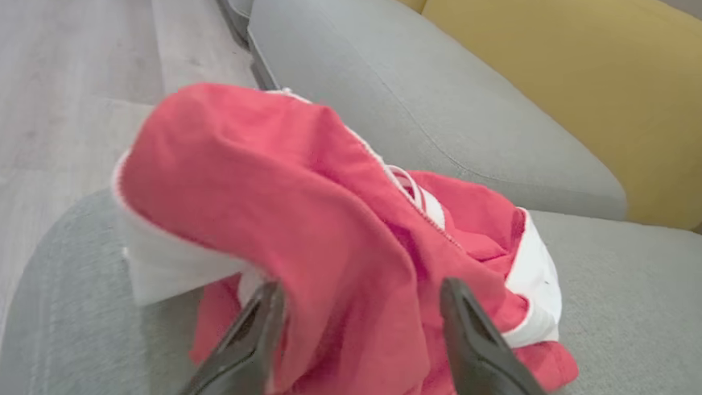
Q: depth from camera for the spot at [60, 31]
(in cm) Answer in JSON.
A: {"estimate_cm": 115.3}
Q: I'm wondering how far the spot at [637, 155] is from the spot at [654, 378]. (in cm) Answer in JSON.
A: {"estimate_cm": 77.5}
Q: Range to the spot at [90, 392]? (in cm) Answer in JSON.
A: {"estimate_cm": 16.6}
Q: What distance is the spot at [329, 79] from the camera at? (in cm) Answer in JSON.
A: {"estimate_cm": 85.5}
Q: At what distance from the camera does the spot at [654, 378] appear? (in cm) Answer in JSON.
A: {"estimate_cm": 28.2}
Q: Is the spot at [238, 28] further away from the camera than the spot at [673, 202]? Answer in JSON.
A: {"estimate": true}
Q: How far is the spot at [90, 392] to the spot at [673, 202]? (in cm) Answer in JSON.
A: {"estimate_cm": 109.2}
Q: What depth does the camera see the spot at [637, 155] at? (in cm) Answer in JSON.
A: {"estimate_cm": 89.3}
